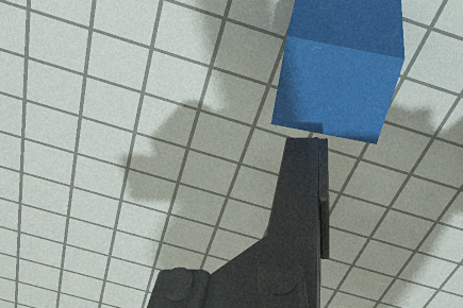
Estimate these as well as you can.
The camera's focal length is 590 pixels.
Prompt: Is the surface at (x=132, y=45) or the block nearer my end effector?
Options: the block | the surface at (x=132, y=45)
Response: the block

Prompt: How far must the end effector move forward until its tips are level with the surface at (x=404, y=267)?
Response: 2.8 cm

